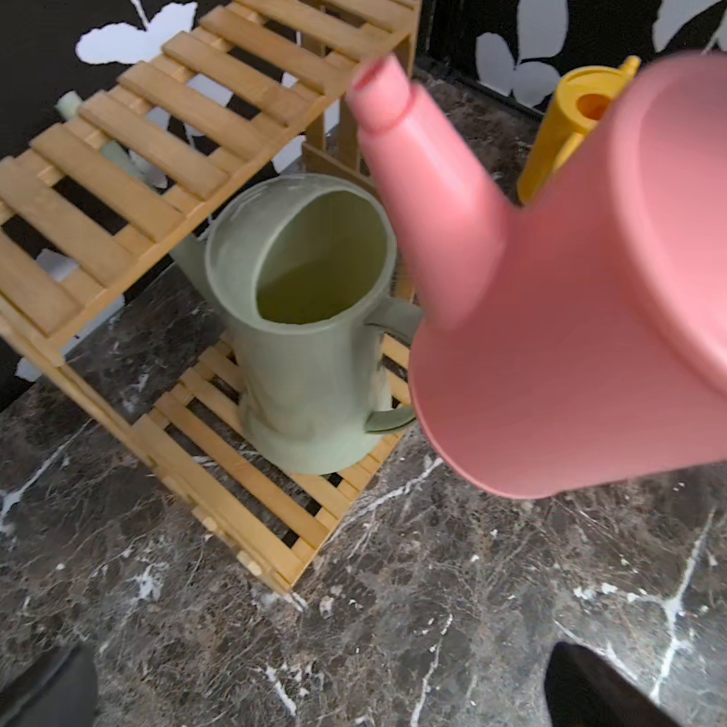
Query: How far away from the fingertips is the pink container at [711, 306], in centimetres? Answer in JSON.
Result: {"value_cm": 10.0}
